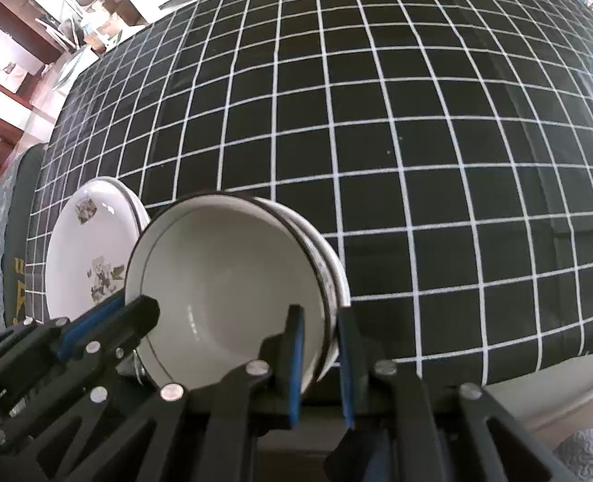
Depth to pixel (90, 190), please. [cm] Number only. 23.9
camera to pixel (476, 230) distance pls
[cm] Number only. 18.4
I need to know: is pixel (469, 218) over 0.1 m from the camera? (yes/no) yes
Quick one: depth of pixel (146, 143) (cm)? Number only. 28.9
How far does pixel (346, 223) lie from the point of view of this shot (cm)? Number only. 21.2
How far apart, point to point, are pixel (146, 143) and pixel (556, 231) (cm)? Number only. 43.6
